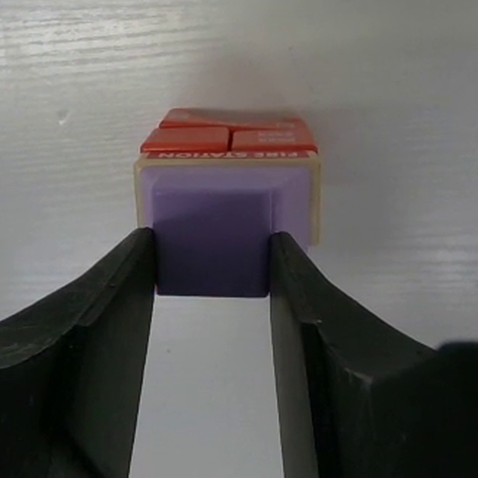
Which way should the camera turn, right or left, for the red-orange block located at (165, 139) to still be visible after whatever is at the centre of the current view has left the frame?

left

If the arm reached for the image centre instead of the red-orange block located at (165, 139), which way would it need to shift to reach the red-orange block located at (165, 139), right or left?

left

